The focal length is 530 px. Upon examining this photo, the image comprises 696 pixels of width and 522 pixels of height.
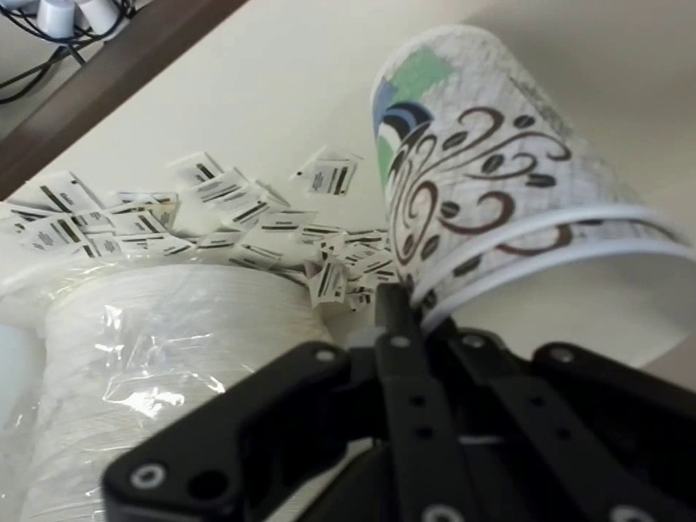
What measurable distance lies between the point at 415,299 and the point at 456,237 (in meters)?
0.02

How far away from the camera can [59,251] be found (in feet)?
1.10

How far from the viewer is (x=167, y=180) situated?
0.986 ft

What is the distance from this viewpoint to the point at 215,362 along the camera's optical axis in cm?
31.6

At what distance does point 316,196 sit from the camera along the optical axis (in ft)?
1.10

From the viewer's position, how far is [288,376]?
11.1 centimetres

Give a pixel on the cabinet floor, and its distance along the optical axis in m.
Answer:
[246, 95], 0.256 m

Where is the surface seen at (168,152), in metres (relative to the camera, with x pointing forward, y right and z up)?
(0.281, -0.097, 0.059)

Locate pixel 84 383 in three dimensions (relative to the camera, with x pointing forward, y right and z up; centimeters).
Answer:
(31.4, -16.1, -7.5)

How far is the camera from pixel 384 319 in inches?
5.82

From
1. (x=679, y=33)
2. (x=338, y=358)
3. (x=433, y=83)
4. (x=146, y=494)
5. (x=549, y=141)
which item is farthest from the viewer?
(x=679, y=33)

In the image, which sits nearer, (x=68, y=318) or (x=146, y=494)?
(x=146, y=494)

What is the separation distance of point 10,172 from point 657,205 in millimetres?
435

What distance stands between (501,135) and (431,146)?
0.02m

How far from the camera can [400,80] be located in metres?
0.21

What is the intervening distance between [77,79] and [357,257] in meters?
0.22

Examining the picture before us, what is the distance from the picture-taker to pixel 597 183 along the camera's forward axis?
146 millimetres

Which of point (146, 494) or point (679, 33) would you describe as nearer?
point (146, 494)
